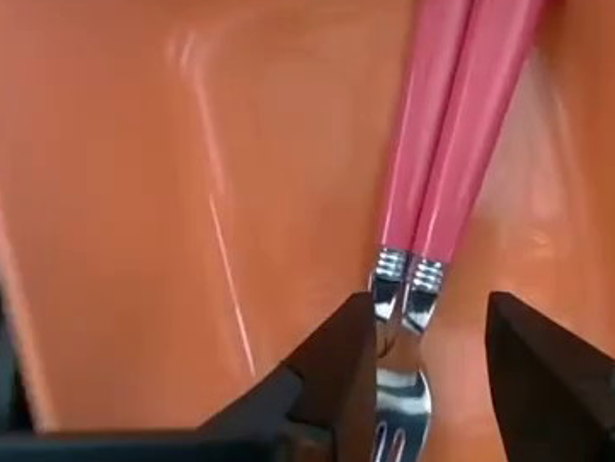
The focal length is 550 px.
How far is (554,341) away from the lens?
2.95 inches

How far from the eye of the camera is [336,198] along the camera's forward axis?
0.587 ft

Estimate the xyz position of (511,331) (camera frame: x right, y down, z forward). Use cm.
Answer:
(3.2, 1.6, 8.4)

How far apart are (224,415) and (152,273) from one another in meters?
0.107

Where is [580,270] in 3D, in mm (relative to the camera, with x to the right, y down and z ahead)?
(86, 12, 164)

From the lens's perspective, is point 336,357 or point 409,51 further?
point 409,51

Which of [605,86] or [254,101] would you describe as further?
[254,101]

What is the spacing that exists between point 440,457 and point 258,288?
82 mm

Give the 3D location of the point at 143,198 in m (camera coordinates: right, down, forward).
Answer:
(-0.046, -0.009, 0.166)

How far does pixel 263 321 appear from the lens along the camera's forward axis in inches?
7.33

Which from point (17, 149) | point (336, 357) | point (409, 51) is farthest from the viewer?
point (409, 51)

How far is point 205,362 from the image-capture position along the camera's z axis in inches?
7.07

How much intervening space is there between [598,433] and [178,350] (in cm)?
13.2

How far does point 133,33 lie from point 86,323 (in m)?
0.084

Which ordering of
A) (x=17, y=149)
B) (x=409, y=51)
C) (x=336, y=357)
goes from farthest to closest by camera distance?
(x=409, y=51), (x=17, y=149), (x=336, y=357)

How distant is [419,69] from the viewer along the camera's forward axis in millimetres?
161

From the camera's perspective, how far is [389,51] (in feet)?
0.562

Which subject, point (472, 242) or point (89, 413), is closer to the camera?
point (89, 413)

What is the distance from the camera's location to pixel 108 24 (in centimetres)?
15.7

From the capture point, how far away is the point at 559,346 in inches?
2.90

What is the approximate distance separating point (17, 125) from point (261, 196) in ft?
0.245

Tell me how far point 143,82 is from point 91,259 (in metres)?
0.059

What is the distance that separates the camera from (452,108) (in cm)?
15.7
